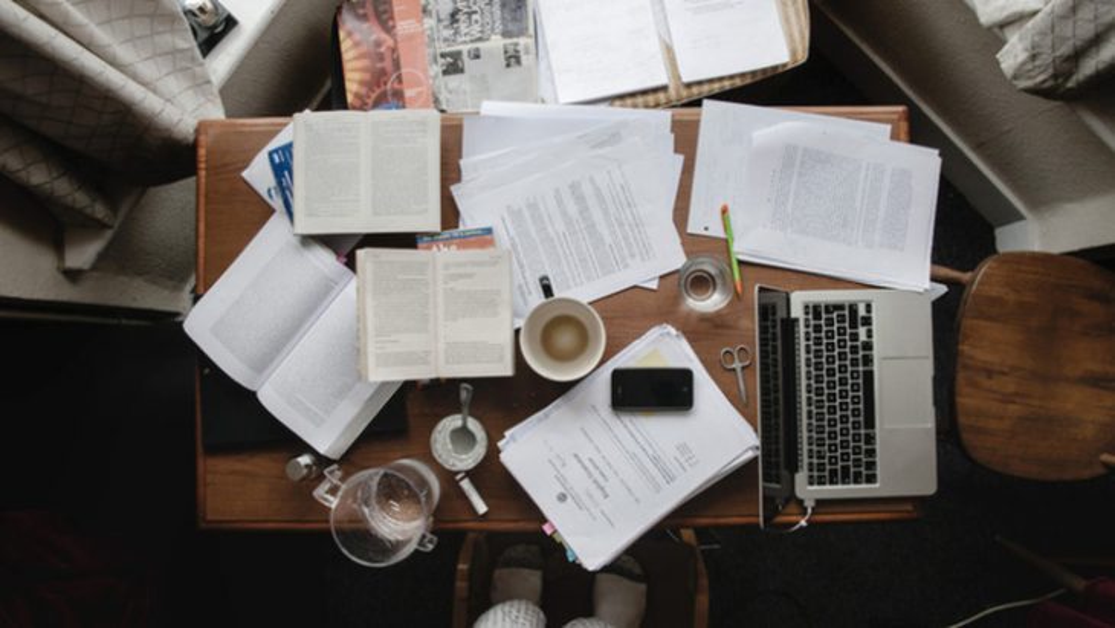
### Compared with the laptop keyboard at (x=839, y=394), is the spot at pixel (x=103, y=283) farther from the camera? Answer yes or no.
Yes.

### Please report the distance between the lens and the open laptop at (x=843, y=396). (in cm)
About 132.0 cm.

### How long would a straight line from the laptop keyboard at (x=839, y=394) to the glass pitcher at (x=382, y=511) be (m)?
About 0.706 m.

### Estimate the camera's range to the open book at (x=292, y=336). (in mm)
About 1321 mm.

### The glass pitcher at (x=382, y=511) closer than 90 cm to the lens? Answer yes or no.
No.

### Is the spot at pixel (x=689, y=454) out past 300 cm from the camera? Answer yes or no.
No.

